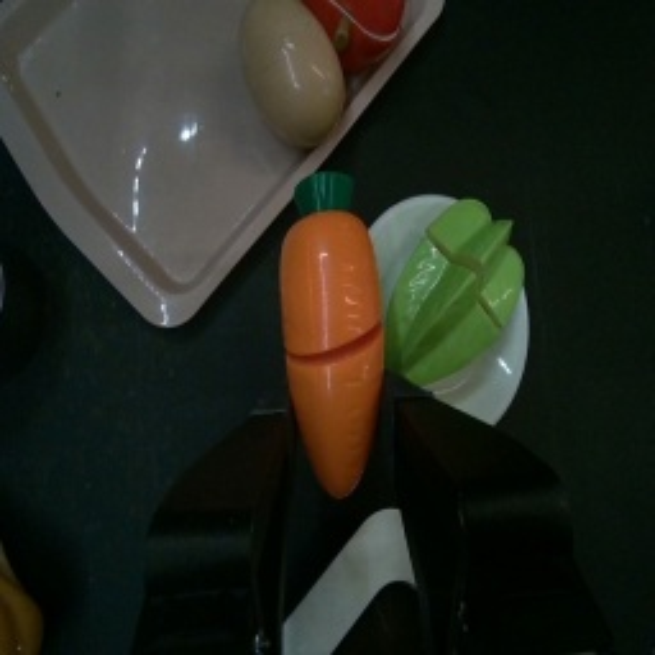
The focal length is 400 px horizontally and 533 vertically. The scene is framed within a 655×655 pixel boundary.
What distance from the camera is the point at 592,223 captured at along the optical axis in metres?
0.23

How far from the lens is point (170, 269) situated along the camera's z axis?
0.20 metres

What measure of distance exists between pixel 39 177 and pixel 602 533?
31.3 cm

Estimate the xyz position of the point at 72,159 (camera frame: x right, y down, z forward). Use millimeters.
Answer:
(-126, -63, 196)

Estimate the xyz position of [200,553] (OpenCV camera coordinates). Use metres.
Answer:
(-0.022, 0.029, 0.069)

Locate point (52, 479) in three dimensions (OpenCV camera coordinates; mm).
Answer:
(-128, 52, 184)

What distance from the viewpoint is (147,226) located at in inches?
7.74

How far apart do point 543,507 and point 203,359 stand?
16.0cm

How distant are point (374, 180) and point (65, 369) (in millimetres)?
168

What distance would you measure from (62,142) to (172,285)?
0.255 ft

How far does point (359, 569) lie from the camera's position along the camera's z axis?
16.3cm

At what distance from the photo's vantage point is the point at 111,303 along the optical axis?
19.3 centimetres

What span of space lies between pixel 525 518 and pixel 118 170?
0.21 meters

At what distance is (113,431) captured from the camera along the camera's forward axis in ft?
0.62

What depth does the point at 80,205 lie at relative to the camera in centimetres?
18.6

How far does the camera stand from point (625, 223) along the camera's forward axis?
0.23m

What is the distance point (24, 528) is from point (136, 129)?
15.1 cm

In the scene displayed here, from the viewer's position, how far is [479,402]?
0.20m
